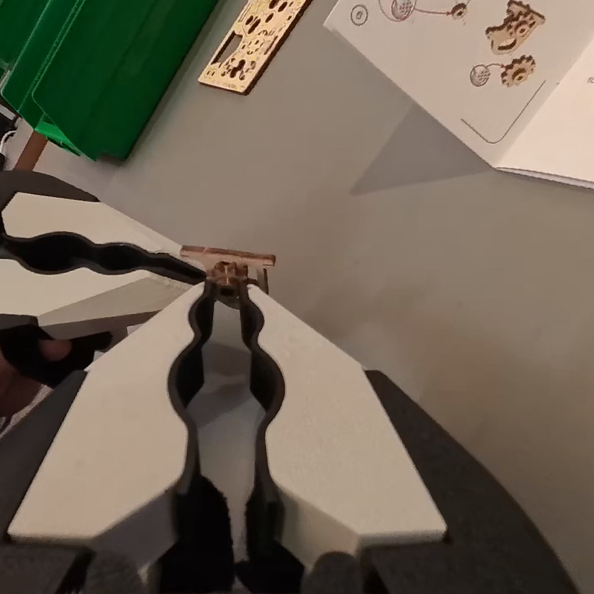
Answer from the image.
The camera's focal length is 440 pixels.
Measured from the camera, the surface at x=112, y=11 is 38.4cm away.
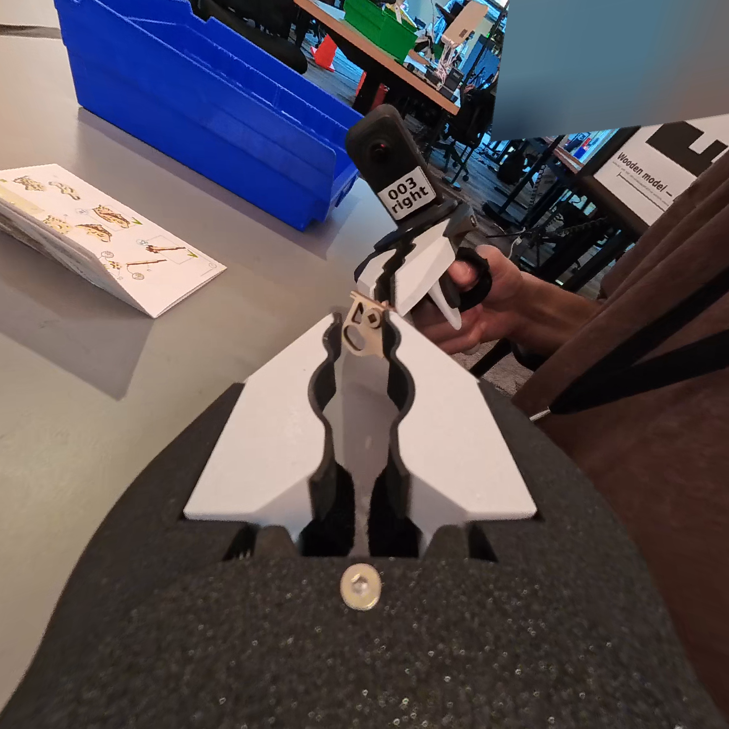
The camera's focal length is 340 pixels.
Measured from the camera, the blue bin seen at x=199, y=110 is 32.5cm away.
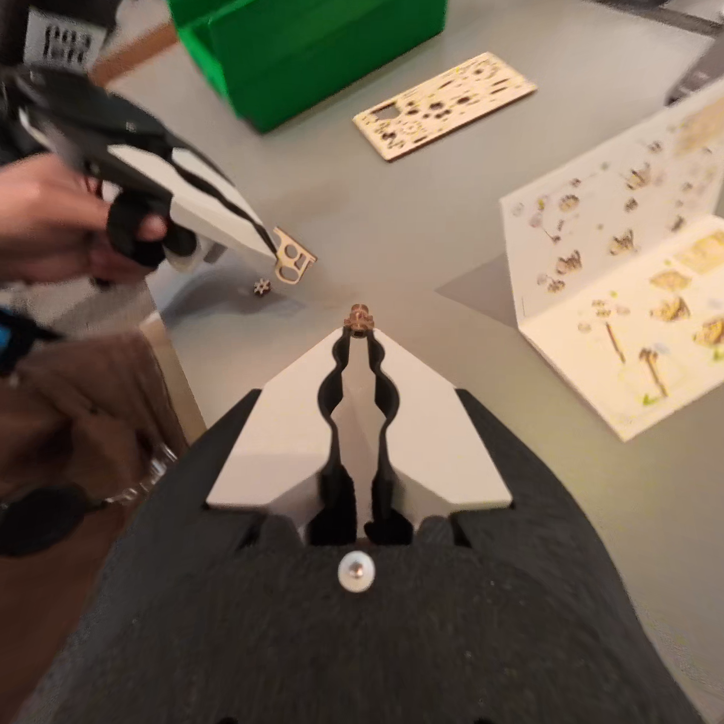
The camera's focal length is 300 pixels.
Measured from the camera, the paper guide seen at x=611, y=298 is 20.8cm away.
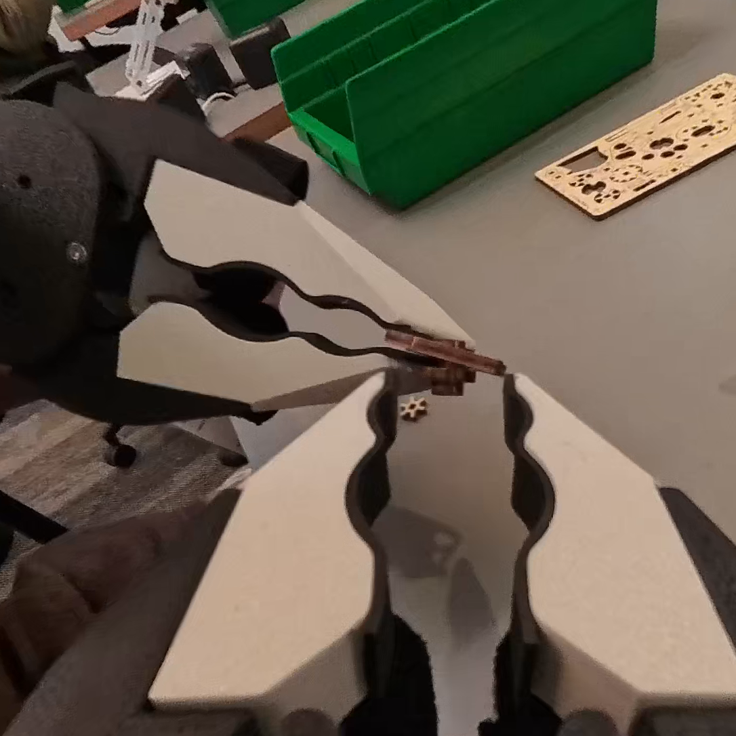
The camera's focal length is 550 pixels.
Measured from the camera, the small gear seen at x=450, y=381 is 14.8cm away.
